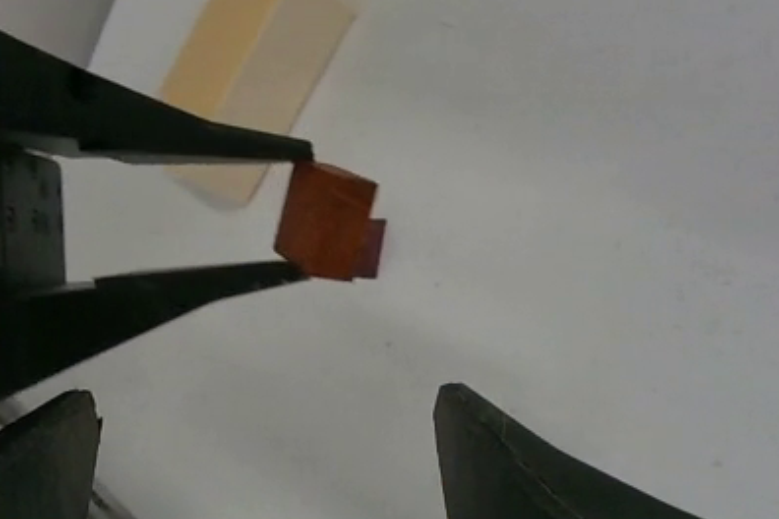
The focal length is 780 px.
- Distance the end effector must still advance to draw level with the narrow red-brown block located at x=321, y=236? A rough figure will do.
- 7 centimetres
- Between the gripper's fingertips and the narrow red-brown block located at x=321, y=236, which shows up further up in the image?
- the narrow red-brown block located at x=321, y=236
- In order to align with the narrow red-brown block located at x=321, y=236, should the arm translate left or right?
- right
